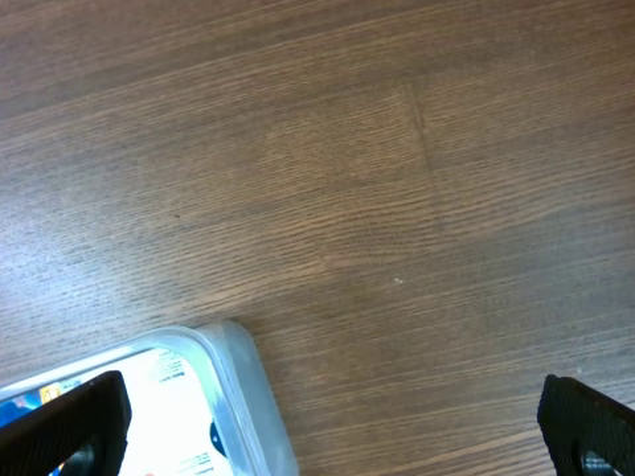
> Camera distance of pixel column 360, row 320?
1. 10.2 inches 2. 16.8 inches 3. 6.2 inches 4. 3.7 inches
1
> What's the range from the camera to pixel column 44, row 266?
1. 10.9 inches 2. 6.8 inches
1
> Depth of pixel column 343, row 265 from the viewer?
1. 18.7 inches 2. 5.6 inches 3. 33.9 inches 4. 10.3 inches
4
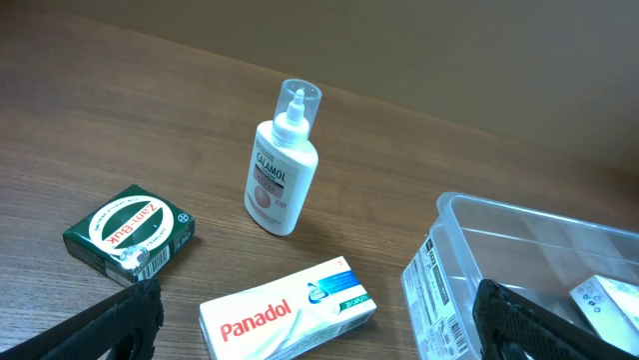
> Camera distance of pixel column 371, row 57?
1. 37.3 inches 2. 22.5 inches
2
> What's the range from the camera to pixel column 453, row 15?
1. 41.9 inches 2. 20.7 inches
2
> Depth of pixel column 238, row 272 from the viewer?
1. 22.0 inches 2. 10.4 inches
2
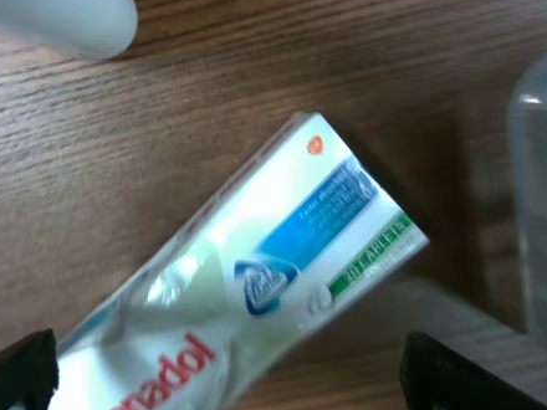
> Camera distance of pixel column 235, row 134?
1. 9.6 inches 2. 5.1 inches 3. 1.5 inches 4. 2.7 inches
2
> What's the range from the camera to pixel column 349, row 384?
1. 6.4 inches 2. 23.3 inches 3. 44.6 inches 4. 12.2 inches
1
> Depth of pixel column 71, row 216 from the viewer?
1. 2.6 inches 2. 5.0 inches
2
